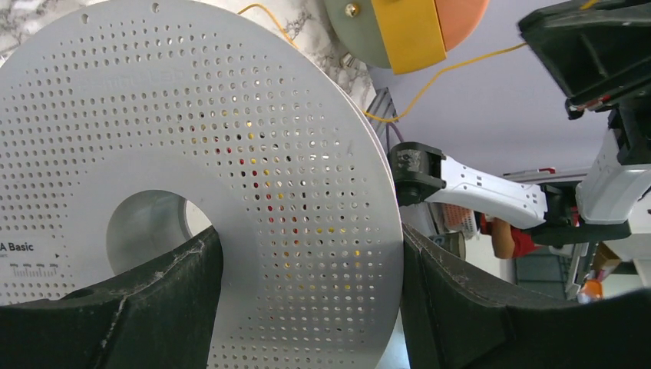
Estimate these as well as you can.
[request] Please tell me whether the perforated flange at column 269, row 154 or the spot at pixel column 540, row 131 is farther from the camera.
[reply] the spot at pixel column 540, row 131
[request] Depth of the spot at pixel column 269, row 192 from the viewer in centimetres?
[reply] 12.3 centimetres
[request] the depth at the spot at pixel column 148, row 187 in centimetres?
[reply] 12.7 centimetres
[request] distance the perforated flange at column 269, row 154 and the spot at pixel column 540, row 131
Report lengths in centimetres.
[reply] 76.0 centimetres
[request] Between the spot at pixel column 380, row 257 and the spot at pixel column 295, row 41, which is nearer the lens?
[reply] the spot at pixel column 380, row 257
[request] Tell which is farther away: the spot at pixel column 90, row 87 or the spot at pixel column 440, row 17.
[reply] the spot at pixel column 440, row 17
